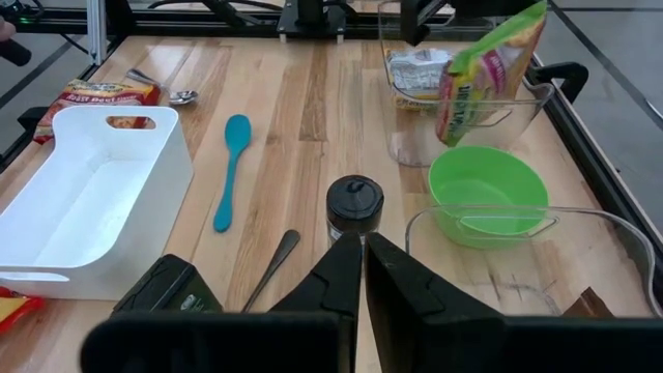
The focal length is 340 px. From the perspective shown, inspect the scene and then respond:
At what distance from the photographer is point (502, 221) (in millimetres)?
367

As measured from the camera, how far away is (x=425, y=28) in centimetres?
34.6

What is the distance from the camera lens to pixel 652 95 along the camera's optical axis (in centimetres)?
208.2

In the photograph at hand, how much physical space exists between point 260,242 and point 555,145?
1.342 ft

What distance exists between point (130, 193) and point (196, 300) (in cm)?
20.6

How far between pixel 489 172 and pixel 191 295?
0.34 meters

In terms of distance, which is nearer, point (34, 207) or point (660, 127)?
point (34, 207)

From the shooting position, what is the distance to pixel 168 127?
380 millimetres

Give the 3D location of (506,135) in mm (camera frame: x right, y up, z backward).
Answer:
(206, 63, -391)

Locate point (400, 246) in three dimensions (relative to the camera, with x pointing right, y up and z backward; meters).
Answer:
(0.072, -0.060, -0.351)

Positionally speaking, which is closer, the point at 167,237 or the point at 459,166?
the point at 167,237

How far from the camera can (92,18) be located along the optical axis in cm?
58.1

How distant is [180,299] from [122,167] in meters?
0.26

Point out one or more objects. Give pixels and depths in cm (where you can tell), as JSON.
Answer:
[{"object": "whitish packet", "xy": [416, 70], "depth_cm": 50.3}, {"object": "clear container", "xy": [455, 123]}]

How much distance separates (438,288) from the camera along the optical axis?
6.6cm

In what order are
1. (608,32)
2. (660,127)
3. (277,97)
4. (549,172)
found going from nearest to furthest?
(549,172) < (277,97) < (660,127) < (608,32)

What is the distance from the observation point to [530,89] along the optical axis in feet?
1.70

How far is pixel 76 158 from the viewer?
15.18 inches
